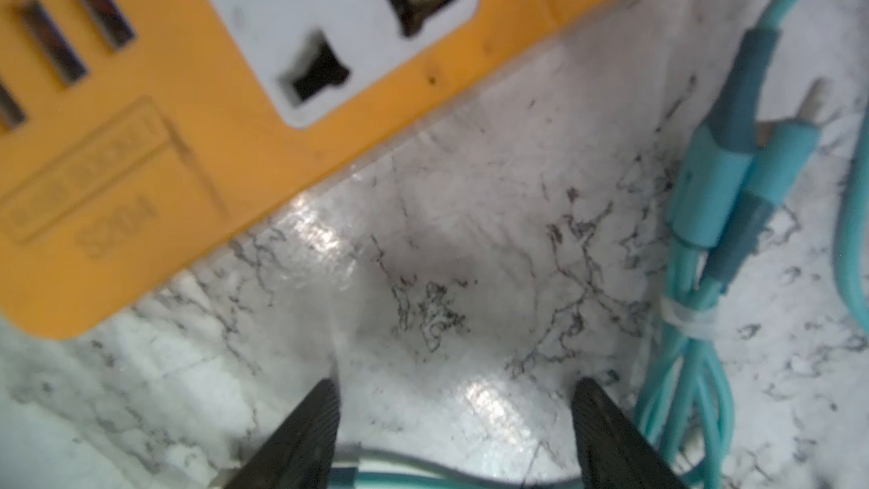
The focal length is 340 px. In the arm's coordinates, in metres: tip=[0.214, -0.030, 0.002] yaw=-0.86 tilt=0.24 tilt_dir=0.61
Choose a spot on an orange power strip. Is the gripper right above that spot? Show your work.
Orange power strip: at (245, 144)
Spot straight below the gripper: (448, 396)
Offset right in the picture ≈ -0.033 m
Offset up in the picture ≈ 0.066 m
Picture right, in the arm's axes = (cos(yaw), sin(yaw)) = (cos(-0.86), sin(-0.86)) = (0.652, -0.758)
Picture up, in the arm's axes = (-sin(yaw), cos(yaw)) = (0.758, 0.652)
Move = offset right * picture right + offset up * picture up = -0.033 * (0.652, -0.758) + 0.066 * (0.758, 0.652) = (0.029, 0.068) m
Goal = tip + move = (0.214, -0.030) + (0.029, 0.068) = (0.243, 0.038) m
Length of the move = sqrt(0.029^2 + 0.068^2) = 0.074 m
Lined up (within 0.02 m)? 0.074 >= 0.02, so no
